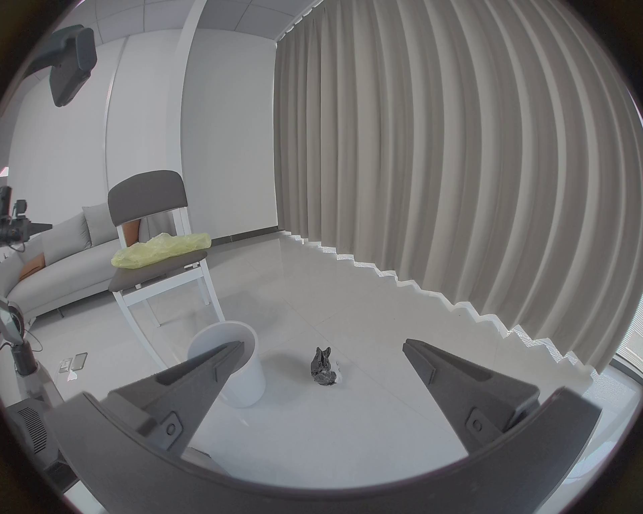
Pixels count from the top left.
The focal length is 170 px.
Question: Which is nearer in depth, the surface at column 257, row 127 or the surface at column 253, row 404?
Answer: the surface at column 253, row 404

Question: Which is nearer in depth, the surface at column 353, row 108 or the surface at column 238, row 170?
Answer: the surface at column 353, row 108

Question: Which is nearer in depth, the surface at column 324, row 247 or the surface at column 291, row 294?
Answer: the surface at column 291, row 294

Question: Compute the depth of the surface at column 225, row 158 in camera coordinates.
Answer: 1.74 m

